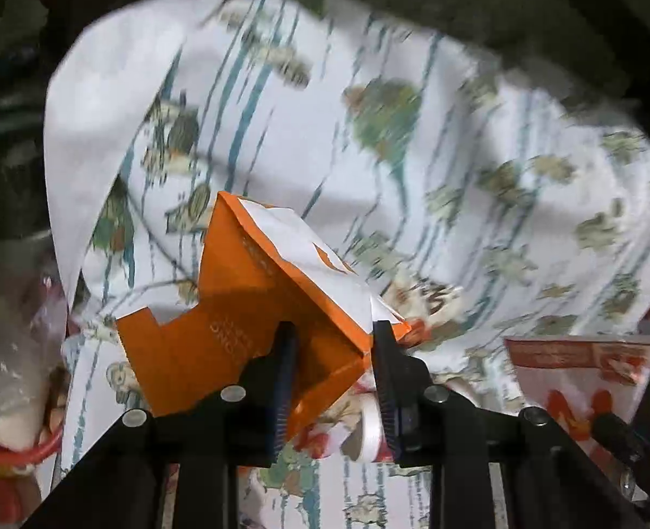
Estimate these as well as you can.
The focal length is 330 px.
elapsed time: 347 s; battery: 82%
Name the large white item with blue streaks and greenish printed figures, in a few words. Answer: a printed cloth
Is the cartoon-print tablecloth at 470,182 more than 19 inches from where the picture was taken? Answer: Nope.
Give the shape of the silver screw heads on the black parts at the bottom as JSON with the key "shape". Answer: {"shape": "round"}
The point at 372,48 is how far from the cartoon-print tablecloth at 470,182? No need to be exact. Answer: 5 inches.
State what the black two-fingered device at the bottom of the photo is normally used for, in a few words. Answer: gripping and picking up objects
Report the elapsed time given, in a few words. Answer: 347 s
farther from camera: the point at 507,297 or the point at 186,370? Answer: The point at 507,297.
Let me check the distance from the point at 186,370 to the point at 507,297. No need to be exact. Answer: 10 inches.
